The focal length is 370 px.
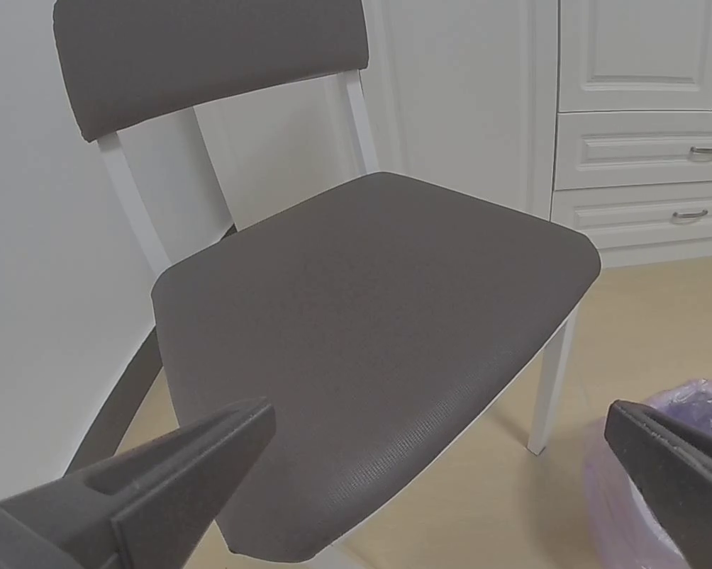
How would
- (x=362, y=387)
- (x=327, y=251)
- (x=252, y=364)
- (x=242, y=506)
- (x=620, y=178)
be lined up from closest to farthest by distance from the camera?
1. (x=242, y=506)
2. (x=362, y=387)
3. (x=252, y=364)
4. (x=327, y=251)
5. (x=620, y=178)

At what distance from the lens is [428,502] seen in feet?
1.846

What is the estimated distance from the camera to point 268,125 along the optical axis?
0.746 m

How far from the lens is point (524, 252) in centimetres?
31.9

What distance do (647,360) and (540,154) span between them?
505mm

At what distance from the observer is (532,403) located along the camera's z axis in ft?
2.118

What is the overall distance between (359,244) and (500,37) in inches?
20.15

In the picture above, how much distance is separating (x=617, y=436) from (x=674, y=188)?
93.1cm

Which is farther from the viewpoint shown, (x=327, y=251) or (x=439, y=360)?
(x=327, y=251)

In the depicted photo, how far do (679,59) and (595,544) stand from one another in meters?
0.914

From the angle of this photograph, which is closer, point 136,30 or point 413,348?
point 413,348

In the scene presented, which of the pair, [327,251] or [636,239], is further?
[636,239]

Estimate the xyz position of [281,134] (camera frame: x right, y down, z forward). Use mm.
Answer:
(-169, -315, 754)

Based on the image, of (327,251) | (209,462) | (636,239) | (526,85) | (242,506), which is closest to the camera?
(209,462)

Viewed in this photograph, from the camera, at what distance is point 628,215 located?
73.0 cm

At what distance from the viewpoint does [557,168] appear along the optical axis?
694mm

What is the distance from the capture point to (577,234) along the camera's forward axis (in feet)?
1.064

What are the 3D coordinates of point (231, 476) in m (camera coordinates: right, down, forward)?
(-0.031, 0.046, 0.085)

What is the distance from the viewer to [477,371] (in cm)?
23.9

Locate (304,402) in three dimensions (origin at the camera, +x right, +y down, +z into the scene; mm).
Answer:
(-36, 80, 252)

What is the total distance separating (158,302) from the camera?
0.389 meters

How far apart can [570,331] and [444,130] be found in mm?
493

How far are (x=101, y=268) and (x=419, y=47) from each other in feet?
2.706
